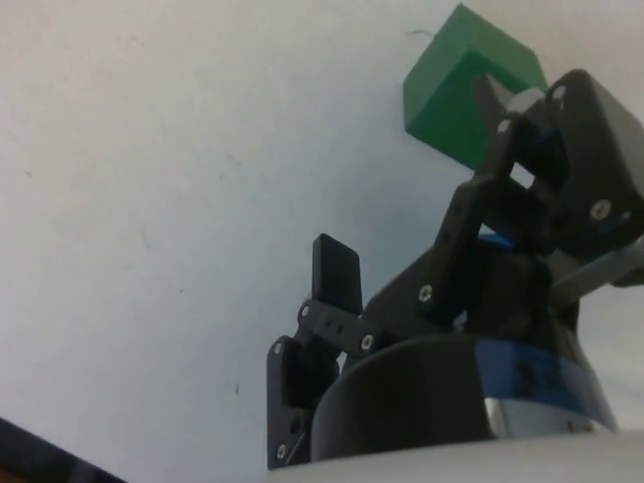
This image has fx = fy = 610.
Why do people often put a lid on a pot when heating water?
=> A lid traps heat and steam, so the water boils sooner.
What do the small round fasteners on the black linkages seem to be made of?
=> They seem to be made of metal.
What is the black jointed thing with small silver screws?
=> A robot gripper
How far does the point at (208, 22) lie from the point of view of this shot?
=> 31.7 cm.
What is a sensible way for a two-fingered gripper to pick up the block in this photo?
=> Grip it by two opposite sides
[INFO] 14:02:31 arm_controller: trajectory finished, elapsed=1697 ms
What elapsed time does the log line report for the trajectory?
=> 1697 ms
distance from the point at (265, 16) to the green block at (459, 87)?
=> 10.9 cm.
